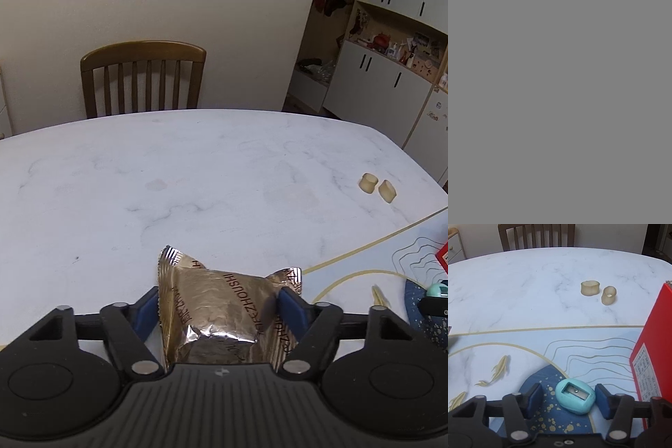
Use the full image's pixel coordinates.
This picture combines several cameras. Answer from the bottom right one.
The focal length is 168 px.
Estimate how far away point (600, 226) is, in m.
0.865
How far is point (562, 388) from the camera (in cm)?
15.1
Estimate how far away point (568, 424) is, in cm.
15.0
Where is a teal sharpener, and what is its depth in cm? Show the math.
Location: (575, 397)
Endpoints: (556, 385), (592, 405)
Size in pixels = sqrt((592 - 556)^2 + (405 - 385)^2) = 41 px
Real size: about 3.9 cm
Depth = focal length * real size / size in pixels = 168 * 3.9 / 41 = 16.0 cm
